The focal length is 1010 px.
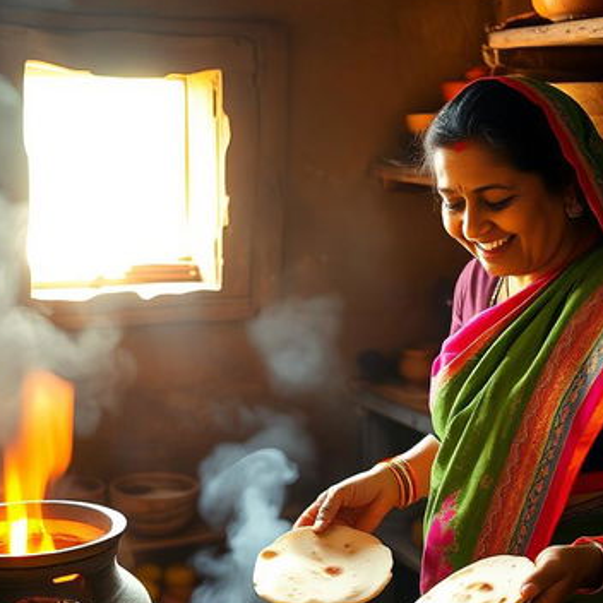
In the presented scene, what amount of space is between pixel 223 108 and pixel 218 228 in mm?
522

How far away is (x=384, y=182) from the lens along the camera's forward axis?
477cm

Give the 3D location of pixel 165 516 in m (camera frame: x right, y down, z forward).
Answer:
(-0.57, 0.90, 4.20)

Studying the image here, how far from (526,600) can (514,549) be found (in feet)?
1.17

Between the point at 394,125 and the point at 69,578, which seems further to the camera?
the point at 394,125

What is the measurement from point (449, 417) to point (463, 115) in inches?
25.5

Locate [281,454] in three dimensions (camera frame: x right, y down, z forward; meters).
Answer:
(-0.09, 0.72, 4.72)

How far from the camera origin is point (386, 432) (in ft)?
15.7

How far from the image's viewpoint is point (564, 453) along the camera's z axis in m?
1.98

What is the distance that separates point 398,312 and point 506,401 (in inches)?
112

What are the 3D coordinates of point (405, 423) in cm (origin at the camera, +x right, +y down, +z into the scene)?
(46, 54, 448)

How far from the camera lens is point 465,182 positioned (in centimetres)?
208

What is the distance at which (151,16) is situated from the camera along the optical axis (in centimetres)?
422

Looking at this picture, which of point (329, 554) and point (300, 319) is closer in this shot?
point (329, 554)

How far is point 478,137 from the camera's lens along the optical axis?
207cm

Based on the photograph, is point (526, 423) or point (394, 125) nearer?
point (526, 423)

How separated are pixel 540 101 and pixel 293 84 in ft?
8.64

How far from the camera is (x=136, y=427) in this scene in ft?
14.6

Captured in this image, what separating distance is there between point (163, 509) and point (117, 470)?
1.20ft

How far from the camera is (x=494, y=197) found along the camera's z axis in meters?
2.08

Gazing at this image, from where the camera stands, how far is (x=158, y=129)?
473 centimetres
